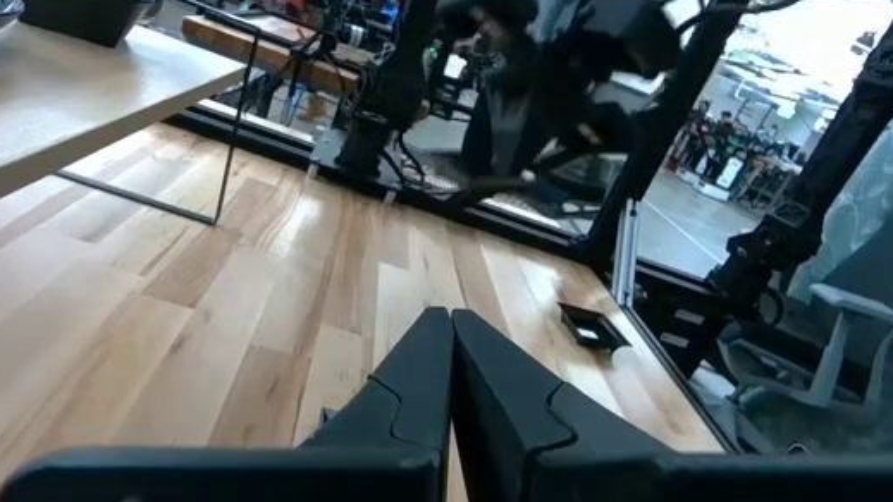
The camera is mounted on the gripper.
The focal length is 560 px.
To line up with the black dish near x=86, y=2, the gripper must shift left.
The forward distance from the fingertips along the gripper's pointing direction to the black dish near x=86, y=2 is 26.9 centimetres.
